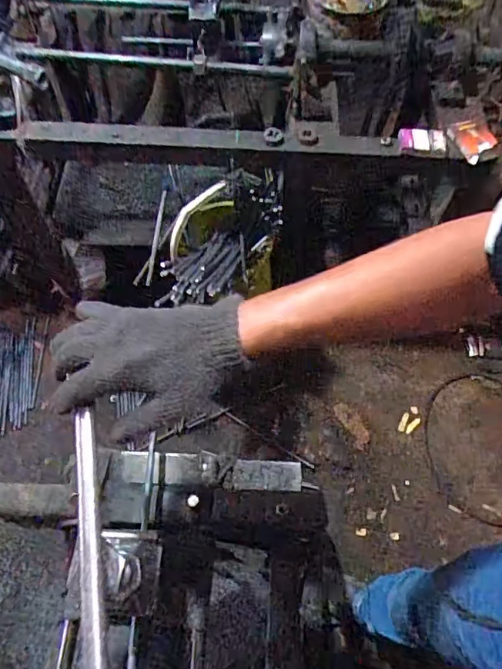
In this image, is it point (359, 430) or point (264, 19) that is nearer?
point (264, 19)

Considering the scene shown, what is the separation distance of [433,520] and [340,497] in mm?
248

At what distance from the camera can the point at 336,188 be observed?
1.051m

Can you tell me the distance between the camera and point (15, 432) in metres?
1.397

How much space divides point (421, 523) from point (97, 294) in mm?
1102

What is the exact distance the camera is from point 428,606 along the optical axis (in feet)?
2.110

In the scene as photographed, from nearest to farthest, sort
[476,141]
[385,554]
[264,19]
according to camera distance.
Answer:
[476,141], [264,19], [385,554]

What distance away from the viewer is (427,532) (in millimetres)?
1260

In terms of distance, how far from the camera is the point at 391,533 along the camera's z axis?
4.121 ft

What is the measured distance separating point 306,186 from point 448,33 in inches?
18.24

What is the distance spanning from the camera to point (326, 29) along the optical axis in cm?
103.2

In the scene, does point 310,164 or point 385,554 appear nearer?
point 310,164

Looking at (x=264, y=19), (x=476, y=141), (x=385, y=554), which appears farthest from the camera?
(x=385, y=554)

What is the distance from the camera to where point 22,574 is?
1183mm

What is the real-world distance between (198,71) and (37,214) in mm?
572

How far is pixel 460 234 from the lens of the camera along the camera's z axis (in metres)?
0.365

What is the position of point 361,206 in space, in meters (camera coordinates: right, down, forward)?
(0.255, -0.295, 1.130)

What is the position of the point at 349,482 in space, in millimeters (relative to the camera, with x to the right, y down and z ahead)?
(261, 391, 1294)

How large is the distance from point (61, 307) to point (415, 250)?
1.317 meters

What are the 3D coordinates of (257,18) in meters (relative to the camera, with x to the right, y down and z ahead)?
(0.014, -0.660, 1.024)

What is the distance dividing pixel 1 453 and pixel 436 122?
4.769ft

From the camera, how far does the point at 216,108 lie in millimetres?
1284
